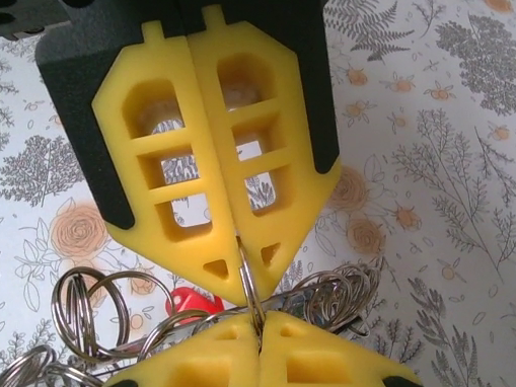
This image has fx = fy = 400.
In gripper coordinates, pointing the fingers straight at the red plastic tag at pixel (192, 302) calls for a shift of 4 centimetres left and 11 centimetres down.
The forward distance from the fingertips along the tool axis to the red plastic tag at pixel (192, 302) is 13 centimetres.
